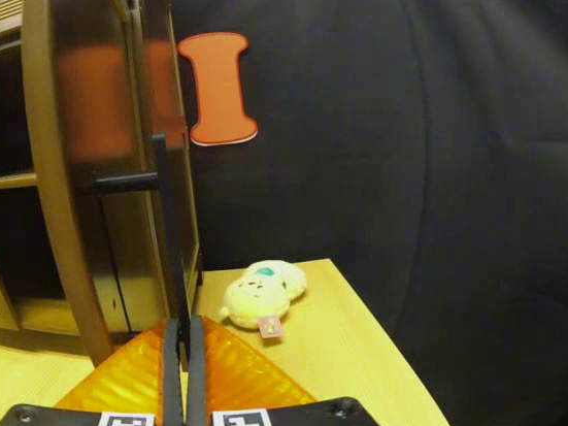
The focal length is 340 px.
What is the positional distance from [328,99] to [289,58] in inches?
5.98

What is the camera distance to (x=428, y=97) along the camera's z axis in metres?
0.791

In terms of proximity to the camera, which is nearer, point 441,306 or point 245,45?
point 245,45

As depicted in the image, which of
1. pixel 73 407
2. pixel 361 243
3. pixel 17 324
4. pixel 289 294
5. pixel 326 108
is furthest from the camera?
pixel 361 243

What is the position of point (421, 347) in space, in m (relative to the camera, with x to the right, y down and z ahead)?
(0.539, 0.542, 1.041)

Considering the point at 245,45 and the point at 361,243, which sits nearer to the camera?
the point at 245,45

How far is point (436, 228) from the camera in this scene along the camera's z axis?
0.887 m

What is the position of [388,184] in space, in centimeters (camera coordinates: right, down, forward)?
(28.8, -7.9, 86.7)

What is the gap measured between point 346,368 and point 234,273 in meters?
0.456

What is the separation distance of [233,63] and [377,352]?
768 millimetres

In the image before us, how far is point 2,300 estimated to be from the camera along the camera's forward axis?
0.376 meters

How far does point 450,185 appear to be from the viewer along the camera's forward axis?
841 millimetres

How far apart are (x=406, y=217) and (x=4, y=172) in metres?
0.940

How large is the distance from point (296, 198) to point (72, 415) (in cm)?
81.8

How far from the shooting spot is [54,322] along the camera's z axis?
0.438 meters

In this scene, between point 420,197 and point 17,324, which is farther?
point 420,197

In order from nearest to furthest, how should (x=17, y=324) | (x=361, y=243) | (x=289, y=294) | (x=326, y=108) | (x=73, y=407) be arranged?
1. (x=73, y=407)
2. (x=17, y=324)
3. (x=289, y=294)
4. (x=326, y=108)
5. (x=361, y=243)

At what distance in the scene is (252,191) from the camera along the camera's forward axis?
84.2 centimetres

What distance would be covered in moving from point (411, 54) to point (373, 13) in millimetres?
158

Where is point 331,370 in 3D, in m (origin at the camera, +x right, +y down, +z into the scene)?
(0.098, 0.288, 0.484)

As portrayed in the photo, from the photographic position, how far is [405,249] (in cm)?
92.1

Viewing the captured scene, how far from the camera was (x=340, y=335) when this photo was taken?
0.578 m

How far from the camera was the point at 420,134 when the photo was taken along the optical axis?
0.827 metres
